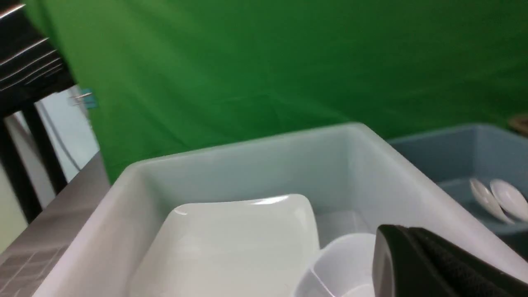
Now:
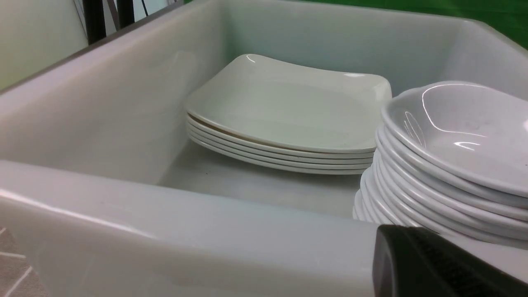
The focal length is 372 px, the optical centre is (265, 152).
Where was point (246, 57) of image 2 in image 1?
[177, 211]
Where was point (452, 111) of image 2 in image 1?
[348, 263]
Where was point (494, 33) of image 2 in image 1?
[374, 138]
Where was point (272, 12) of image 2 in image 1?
[190, 166]
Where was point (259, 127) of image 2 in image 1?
[205, 284]
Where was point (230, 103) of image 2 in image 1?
[173, 266]
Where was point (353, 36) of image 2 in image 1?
[265, 165]
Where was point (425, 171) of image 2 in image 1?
out of view
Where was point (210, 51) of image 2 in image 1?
[142, 220]
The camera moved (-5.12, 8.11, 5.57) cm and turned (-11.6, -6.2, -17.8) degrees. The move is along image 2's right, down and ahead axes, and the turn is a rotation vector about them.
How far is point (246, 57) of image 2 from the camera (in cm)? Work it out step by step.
Match in image 1: (177, 211)
Lens distortion: small
Corrected for the turn = (177, 211) rotated by (11.6, 6.2, 17.8) degrees = (217, 113)
Shift in y = 113 - 57 = 56 px
Pixels from centre = 113 - 152 = -39 px
Depth = (focal length × move down - pixels from centre × move ahead) / shift = (372 × 8.11 - (-39) × 5.57) / 56 = (3016.92 - (-217.23)) / 56 = 3234.15 / 56 = 57.8 cm
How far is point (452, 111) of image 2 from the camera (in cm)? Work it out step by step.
Match in image 1: (348, 263)
Lens distortion: small
Corrected for the turn = (348, 263) rotated by (11.6, 6.2, 17.8) degrees = (360, 213)
Shift in y = 213 - 111 = 102 px
Pixels from centre = 213 - 152 = 61 px
Depth = (focal length × move down - pixels from centre × move ahead) / shift = (372 × 8.11 - 61 × 5.57) / 102 = (3016.92 - 339.77) / 102 = 2677.15 / 102 = 26.2 cm
